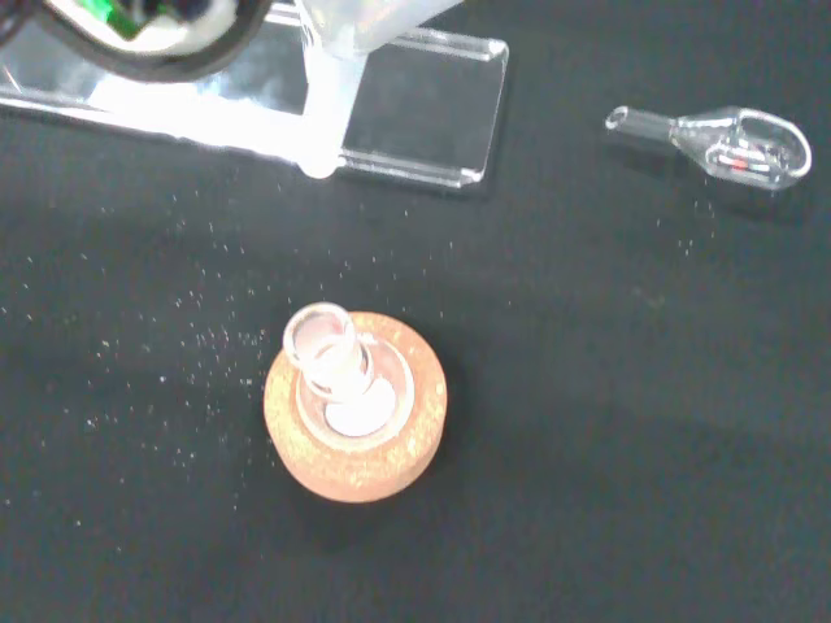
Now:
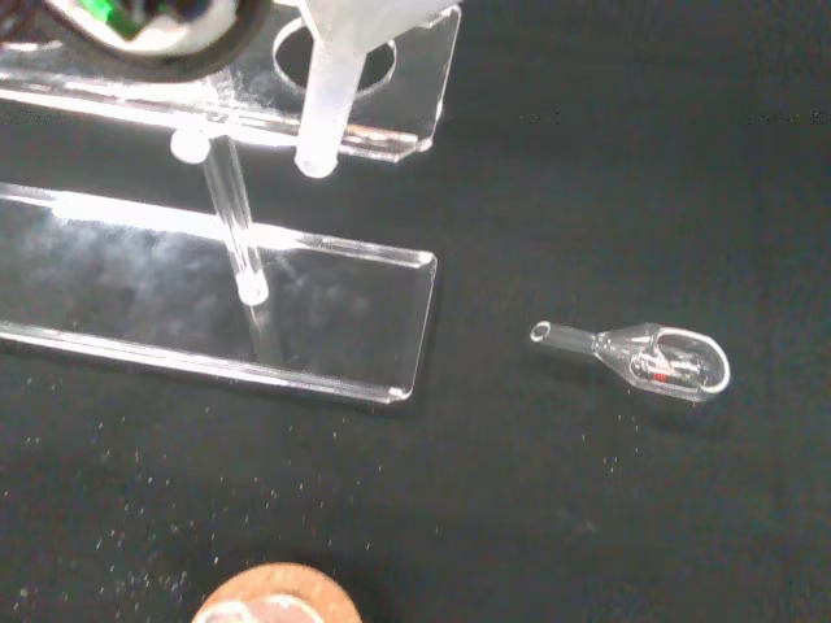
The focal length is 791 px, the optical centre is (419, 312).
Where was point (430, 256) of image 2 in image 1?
[501, 46]
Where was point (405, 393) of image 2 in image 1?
[477, 174]
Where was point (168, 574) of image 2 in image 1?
[247, 331]
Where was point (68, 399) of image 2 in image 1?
[141, 173]
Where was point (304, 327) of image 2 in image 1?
[373, 113]
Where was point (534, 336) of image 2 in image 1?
[609, 123]
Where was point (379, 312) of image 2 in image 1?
[449, 101]
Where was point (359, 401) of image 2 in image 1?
[430, 185]
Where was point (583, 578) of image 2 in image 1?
[655, 348]
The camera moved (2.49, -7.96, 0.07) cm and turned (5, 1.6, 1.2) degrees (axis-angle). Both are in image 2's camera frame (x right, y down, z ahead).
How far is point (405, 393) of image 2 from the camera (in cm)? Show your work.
Same point in image 1: (477, 174)
Lens distortion: small
Without the rotation = (477, 174) rotated by (-5, -1.6, -1.2) degrees = (452, 243)
Disparity in y = 243 − 393 = -150 px
Pixels from centre = 243 − 312 = -69 px
Depth = (focal length × move down − pixels from centre × move ahead) ÷ disparity = (791 × (-7.96) − (-69) × 0.07) ÷ (-150) = (-6296.36 − (-4.83)) ÷ (-150) = -6291.53 ÷ (-150) = 41.9 cm
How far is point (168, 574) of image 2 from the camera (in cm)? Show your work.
Same point in image 1: (247, 331)
Lens distortion: small
Without the rotation = (247, 331) rotated by (-5, -1.6, -1.2) degrees = (224, 405)
Disparity in y = 405 − 574 = -169 px
Pixels from centre = 405 − 312 = 93 px
Depth = (focal length × move down − pixels from centre × move ahead) ÷ disparity = (791 × (-7.96) − 93 × 0.07) ÷ (-169) = (-6296.36 − 6.51) ÷ (-169) = -6302.87 ÷ (-169) = 37.3 cm
